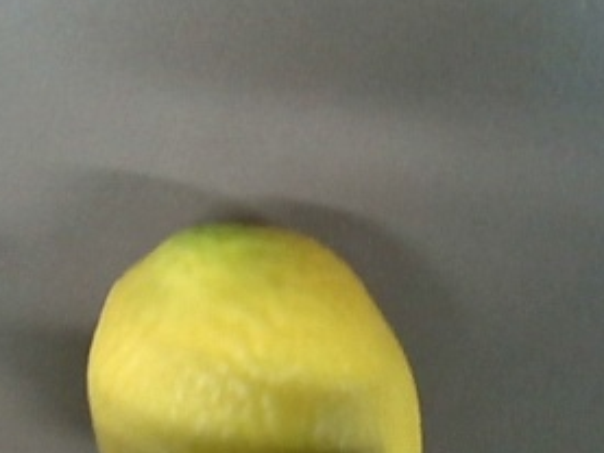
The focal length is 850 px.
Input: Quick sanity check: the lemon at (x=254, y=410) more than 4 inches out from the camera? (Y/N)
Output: Y
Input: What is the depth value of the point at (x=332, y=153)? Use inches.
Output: ~7.5 inches
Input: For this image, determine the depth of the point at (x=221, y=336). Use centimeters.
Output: ~14.7 centimeters
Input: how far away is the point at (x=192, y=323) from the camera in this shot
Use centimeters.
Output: ~14.8 centimeters
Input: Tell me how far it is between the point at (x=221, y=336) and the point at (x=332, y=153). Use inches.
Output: ~2.4 inches
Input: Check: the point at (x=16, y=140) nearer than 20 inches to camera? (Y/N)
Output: Y
